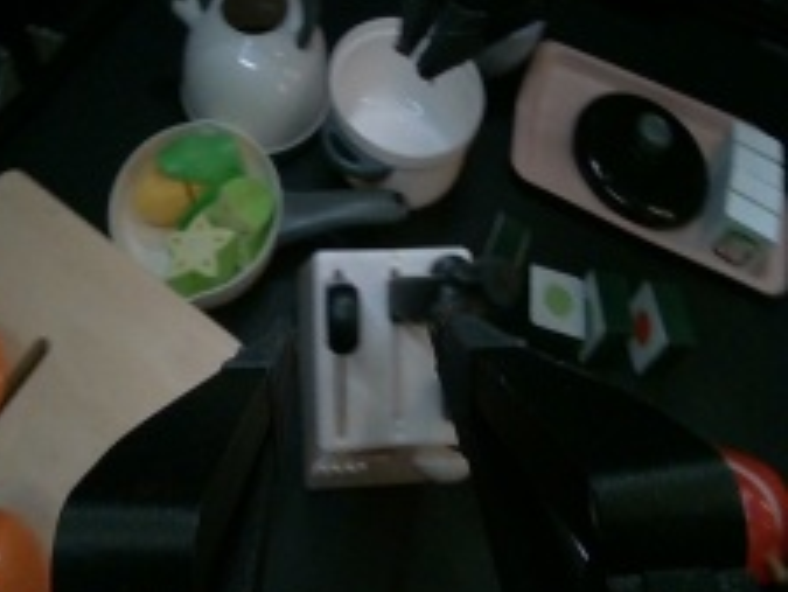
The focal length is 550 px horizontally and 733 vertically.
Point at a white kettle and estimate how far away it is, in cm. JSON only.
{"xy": [250, 50], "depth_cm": 39.8}
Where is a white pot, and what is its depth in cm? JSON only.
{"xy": [408, 127], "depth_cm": 43.5}
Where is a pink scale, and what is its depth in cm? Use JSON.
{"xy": [548, 124], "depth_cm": 46.4}
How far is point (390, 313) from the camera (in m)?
0.223
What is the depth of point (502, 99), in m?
0.473
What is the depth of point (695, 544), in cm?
7.2
